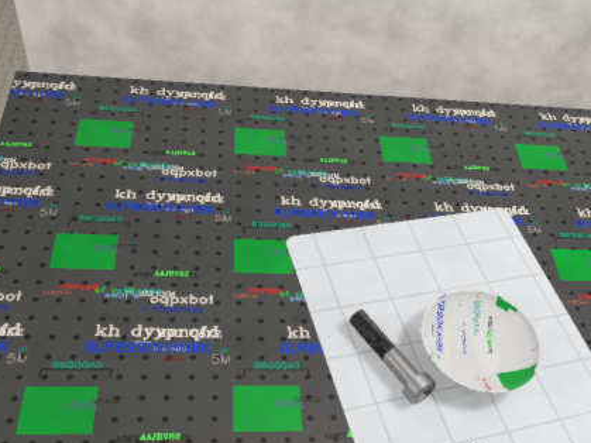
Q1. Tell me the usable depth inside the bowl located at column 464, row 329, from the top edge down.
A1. around 27 mm

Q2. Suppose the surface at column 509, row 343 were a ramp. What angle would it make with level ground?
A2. around 35 deg

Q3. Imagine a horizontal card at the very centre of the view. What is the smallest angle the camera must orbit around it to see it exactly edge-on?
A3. around 47 deg

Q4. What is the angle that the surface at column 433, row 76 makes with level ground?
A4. around 90 deg

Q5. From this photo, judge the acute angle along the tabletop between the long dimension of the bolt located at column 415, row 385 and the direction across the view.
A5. around 55 deg

